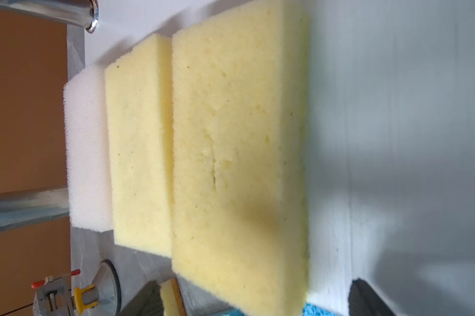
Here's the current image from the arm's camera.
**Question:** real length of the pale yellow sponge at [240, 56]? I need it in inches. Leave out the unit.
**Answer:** 5

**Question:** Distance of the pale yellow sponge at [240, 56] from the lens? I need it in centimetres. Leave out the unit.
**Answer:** 11

